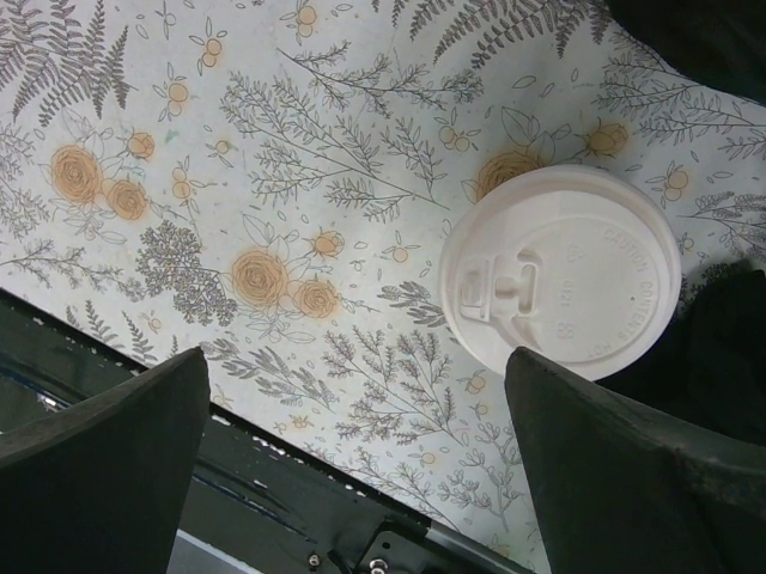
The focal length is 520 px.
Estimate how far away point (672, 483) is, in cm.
7.0
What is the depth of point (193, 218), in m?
0.35
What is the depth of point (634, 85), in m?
0.27
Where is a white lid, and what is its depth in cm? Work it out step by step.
Pixel: (560, 268)
Opposite edges: (441, 263), (680, 279)
Size in the image = √((680 - 441)² + (279 - 263)²) = 240 px
Real size ≈ 8.6 cm
Depth = focal length · real size / size in the image = 520 · 8.6 / 240 = 18.6 cm
